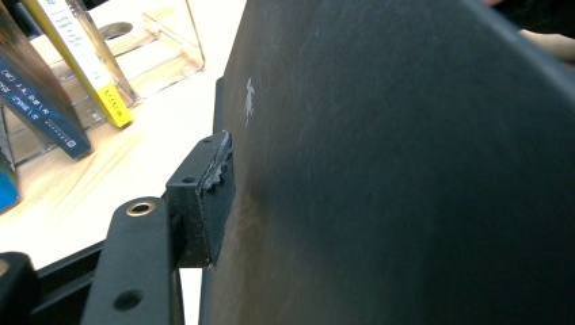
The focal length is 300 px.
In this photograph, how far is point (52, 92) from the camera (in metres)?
0.233

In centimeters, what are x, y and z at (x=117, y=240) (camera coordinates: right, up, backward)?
(-3.8, -1.7, -6.5)

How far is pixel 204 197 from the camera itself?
8.2cm

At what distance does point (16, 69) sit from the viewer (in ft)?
0.605

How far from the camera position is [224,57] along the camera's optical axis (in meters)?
0.326

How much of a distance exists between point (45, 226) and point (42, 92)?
93mm

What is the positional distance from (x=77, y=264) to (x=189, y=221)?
0.088 feet

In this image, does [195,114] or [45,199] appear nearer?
[45,199]

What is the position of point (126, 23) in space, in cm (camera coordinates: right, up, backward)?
(-21.7, 18.8, -39.3)

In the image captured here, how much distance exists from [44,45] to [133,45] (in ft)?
0.397

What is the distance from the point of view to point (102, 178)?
0.742 feet

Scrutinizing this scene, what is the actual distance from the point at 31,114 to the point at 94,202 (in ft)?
0.233

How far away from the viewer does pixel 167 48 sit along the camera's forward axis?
0.346 meters

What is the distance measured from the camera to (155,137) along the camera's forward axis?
25.1 centimetres

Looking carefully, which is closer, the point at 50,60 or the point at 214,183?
the point at 214,183

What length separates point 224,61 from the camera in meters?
0.321

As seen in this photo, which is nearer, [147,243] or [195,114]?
[147,243]

